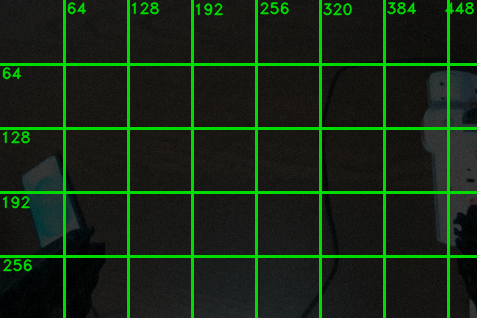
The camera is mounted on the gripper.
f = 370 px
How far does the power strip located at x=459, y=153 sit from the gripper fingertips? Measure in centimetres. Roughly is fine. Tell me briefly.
Right now, the power strip located at x=459, y=153 is 40 centimeters from the gripper tips.

